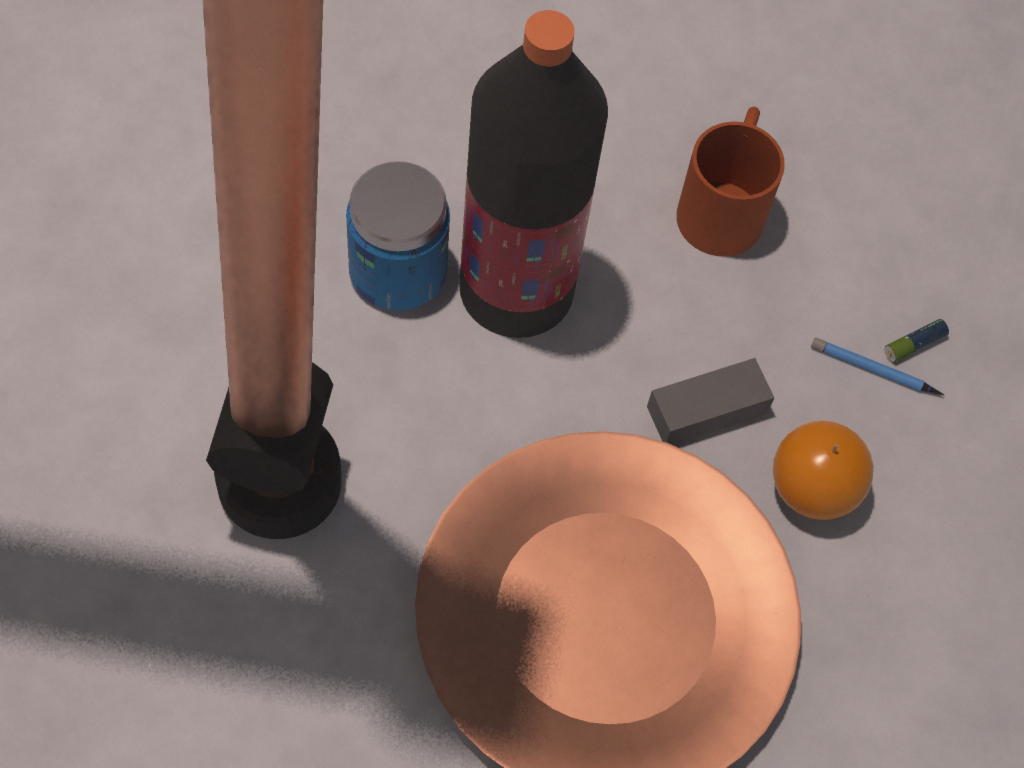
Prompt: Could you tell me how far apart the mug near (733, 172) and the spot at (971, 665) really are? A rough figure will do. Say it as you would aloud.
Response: Forty-two centimetres.

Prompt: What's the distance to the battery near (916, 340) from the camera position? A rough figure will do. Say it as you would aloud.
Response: One hundred twenty-nine centimetres.

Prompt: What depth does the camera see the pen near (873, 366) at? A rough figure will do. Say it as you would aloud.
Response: One hundred twenty-eight centimetres.

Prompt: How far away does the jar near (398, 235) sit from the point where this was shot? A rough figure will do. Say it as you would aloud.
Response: One hundred twenty centimetres.

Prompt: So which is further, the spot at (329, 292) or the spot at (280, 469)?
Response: The spot at (329, 292).

